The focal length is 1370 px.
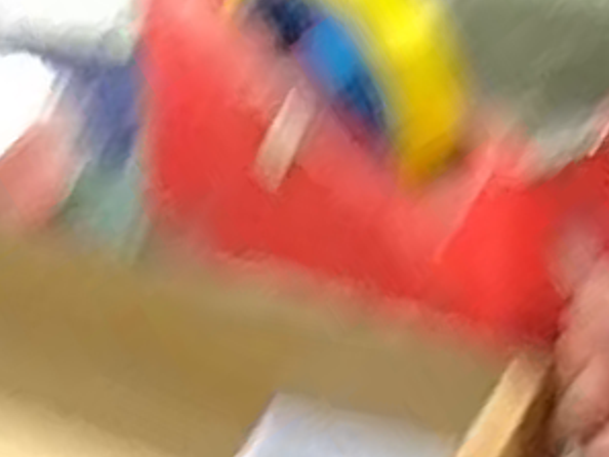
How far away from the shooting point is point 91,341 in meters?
0.452

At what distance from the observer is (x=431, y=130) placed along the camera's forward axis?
16.32 inches

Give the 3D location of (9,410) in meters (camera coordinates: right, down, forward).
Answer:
(-0.094, 0.059, 0.444)

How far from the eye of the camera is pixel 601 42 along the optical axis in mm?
1215

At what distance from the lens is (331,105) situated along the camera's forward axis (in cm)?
42.5

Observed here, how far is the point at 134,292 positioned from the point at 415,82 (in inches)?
4.66

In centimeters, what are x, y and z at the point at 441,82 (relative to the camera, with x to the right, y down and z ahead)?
(4.1, -4.4, 41.0)

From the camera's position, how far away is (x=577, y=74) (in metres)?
1.239

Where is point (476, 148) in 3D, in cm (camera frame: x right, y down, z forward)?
(5.2, -2.4, 41.4)

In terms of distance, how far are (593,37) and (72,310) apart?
85.7 cm

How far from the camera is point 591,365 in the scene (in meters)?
0.359

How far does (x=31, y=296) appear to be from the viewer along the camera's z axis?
0.456m

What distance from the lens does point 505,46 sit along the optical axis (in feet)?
4.226

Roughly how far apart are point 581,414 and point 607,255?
0.148ft

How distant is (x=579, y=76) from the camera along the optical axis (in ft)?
4.064
